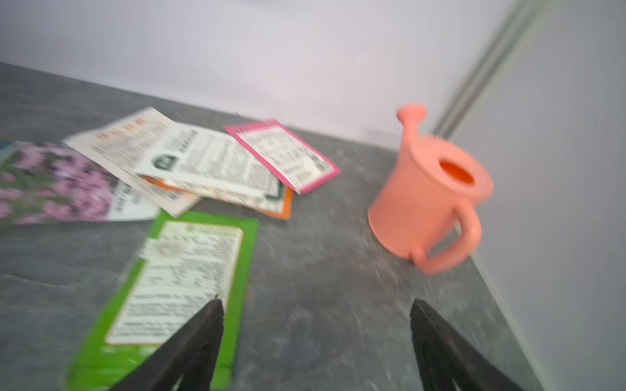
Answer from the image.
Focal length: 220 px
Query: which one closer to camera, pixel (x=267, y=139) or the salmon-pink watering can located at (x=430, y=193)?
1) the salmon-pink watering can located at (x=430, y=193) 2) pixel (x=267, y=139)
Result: 1
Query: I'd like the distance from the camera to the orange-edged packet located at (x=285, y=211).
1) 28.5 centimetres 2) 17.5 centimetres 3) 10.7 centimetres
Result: 1
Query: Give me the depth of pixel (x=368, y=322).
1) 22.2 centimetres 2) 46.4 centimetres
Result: 1
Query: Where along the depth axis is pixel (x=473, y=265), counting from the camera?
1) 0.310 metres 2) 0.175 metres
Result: 1
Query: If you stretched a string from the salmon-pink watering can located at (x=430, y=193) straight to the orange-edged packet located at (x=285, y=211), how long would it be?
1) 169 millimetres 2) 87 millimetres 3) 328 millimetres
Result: 1
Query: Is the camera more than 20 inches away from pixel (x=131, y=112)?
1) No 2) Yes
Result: 1
